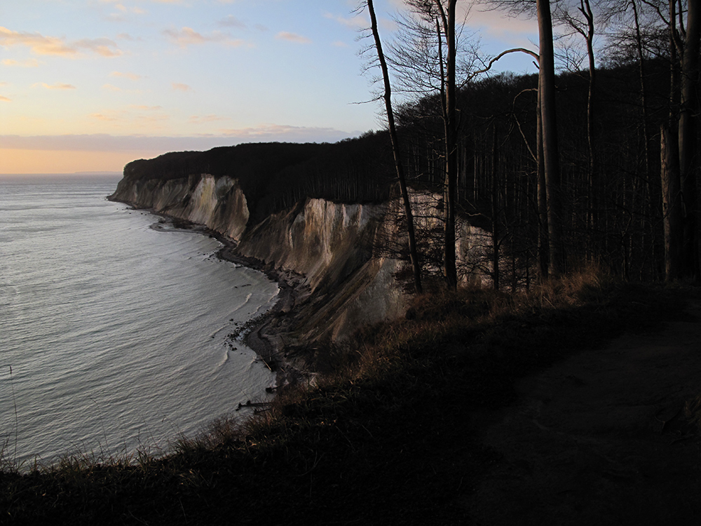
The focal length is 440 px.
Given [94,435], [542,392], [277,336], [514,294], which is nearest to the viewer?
[542,392]

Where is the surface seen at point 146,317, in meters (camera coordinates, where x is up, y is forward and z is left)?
(-3.59, 28.86, 13.44)

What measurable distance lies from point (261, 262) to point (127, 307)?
16835 mm

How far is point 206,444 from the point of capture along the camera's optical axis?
4504mm

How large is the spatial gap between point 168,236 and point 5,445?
64.8 meters

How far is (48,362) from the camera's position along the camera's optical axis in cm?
2262

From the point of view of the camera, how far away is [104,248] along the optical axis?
54094mm

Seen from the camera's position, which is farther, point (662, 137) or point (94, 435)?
point (94, 435)

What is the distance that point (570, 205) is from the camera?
11.2m

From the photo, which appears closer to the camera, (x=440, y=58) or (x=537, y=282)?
(x=537, y=282)

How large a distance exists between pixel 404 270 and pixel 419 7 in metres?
9.50

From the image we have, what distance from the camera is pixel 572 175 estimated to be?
72.4 ft

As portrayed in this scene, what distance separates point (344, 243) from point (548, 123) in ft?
84.2

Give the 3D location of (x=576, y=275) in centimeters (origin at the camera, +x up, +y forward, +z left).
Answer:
(-23, 805, -416)

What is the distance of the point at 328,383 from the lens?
5.51m

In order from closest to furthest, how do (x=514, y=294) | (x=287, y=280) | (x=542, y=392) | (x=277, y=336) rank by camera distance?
(x=542, y=392) < (x=514, y=294) < (x=277, y=336) < (x=287, y=280)

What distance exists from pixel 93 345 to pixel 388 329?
2031 centimetres

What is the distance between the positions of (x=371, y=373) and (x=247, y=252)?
46263mm

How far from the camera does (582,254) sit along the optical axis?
1049cm

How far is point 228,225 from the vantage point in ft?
213

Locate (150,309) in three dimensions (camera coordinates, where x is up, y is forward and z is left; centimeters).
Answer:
(-326, 3055, 1398)

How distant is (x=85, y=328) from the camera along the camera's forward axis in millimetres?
26875

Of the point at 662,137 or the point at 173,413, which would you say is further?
the point at 173,413
